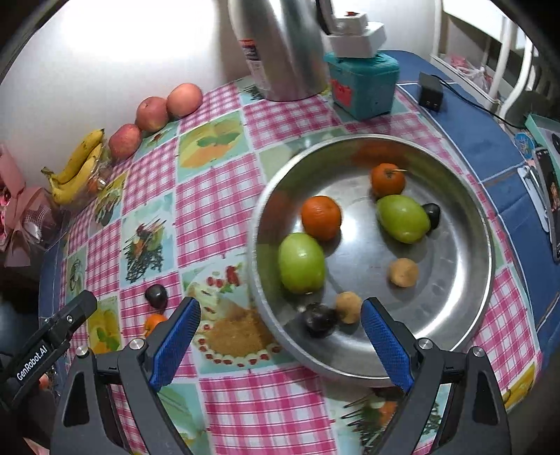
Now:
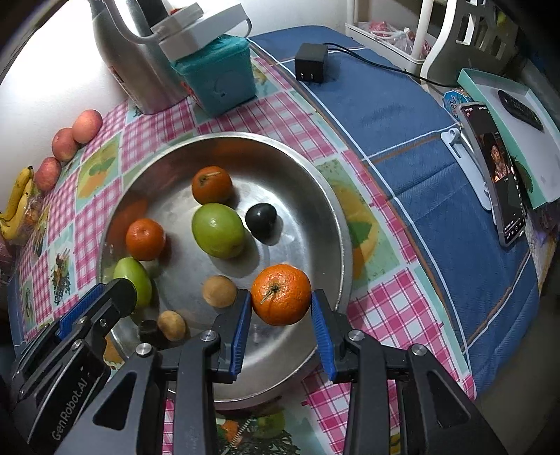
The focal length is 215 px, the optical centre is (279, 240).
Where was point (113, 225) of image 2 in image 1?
[274, 197]
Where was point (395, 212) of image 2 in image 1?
[500, 225]
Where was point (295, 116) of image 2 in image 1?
[429, 137]
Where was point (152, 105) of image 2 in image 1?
[279, 93]
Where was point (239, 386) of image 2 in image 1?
hidden
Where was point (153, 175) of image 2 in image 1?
[322, 157]
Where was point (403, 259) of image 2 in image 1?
[505, 260]
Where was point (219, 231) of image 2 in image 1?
[417, 220]
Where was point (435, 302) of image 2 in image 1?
[522, 293]
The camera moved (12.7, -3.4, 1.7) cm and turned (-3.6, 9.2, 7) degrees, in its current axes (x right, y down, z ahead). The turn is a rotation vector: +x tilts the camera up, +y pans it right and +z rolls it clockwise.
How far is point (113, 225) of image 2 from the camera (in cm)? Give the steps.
Match in image 1: (274, 197)
Lens distortion: too large to triangulate
Depth by eye ≈ 17.1 cm
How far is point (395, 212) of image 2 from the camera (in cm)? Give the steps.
Match in image 1: (500, 225)
Lens distortion: too large to triangulate
Depth by eye ≈ 17.1 cm
